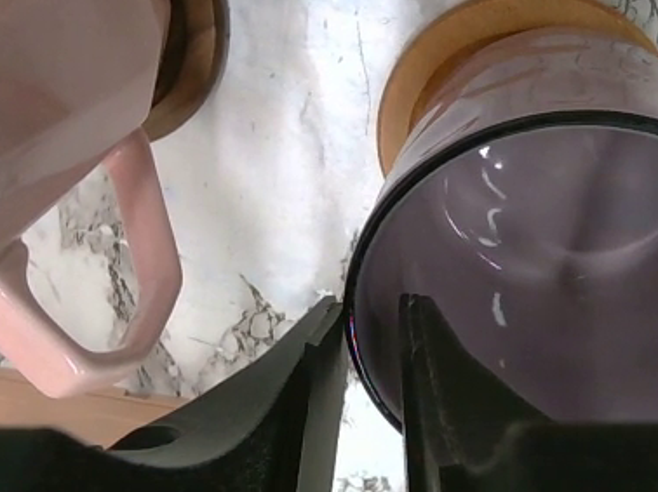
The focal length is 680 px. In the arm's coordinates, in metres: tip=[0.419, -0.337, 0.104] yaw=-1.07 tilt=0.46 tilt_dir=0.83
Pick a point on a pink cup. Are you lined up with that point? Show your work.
Pink cup: at (6, 19)
Where the gripper would land: (371, 309)
Gap right in the picture ≈ -0.065 m
Gap up in the picture ≈ 0.062 m
Picture right, in the arm's axes = (cos(yaw), sin(yaw)) = (cos(-1.07), sin(-1.07)) = (0.480, -0.877)
Picture up, in the arm's axes = (-sin(yaw), cos(yaw)) = (0.877, 0.480)
Move = gap right · picture right + gap up · picture up = -0.065 · (0.480, -0.877) + 0.062 · (0.877, 0.480) = (0.023, 0.087) m
Target = tip + move = (0.419, -0.337) + (0.023, 0.087) = (0.442, -0.250) m
Length of the move = √(0.023² + 0.087²) = 0.090 m
Lined up (within 0.02 m)? 0.090 ≥ 0.02, so no
